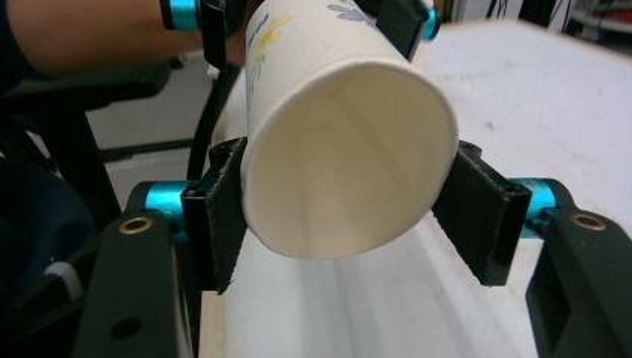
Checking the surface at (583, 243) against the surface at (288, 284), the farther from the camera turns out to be the surface at (288, 284).
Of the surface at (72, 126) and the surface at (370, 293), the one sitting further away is the surface at (72, 126).
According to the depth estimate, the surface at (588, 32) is 96.8 inches from the camera.
